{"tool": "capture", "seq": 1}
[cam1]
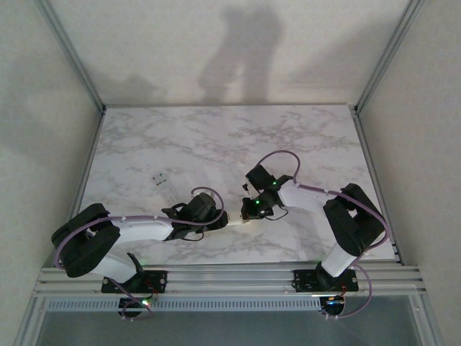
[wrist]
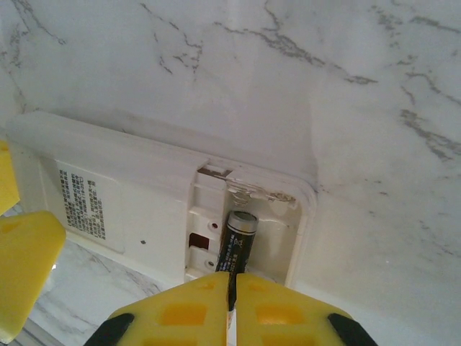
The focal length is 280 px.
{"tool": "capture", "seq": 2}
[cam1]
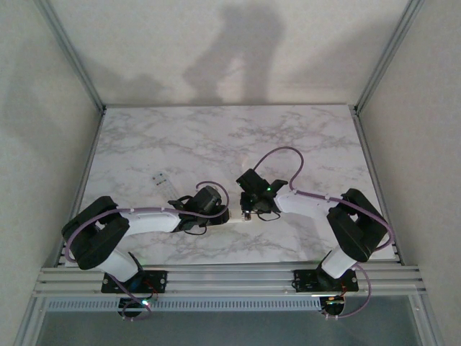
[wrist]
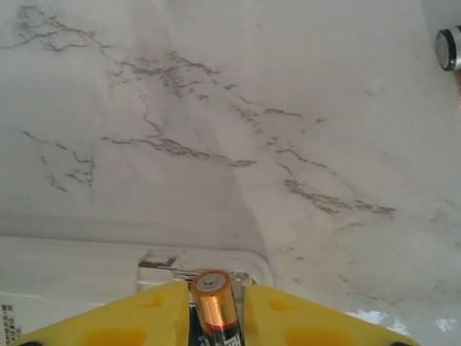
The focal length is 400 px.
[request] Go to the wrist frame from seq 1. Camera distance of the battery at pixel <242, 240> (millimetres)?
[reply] 88
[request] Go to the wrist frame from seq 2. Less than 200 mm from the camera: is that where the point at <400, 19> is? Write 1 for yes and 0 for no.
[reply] 1
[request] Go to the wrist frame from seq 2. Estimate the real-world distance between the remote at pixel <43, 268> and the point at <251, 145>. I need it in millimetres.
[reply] 70
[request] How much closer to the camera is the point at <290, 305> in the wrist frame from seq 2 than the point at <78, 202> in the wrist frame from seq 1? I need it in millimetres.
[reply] 30
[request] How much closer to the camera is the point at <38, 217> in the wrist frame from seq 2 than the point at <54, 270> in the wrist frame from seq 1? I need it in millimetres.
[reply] 45
